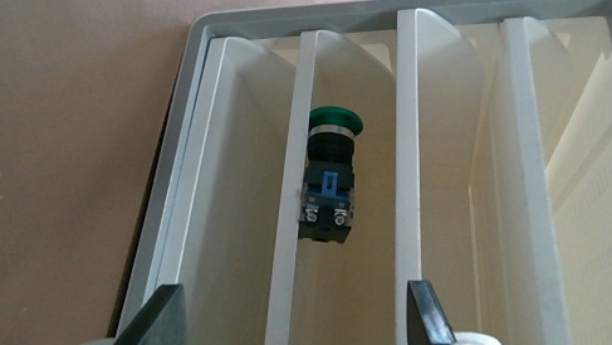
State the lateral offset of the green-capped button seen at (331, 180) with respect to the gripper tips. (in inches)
Right by 0.5 inches.

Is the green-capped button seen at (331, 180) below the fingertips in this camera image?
No.

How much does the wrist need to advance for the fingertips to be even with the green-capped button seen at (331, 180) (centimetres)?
11.7 centimetres.

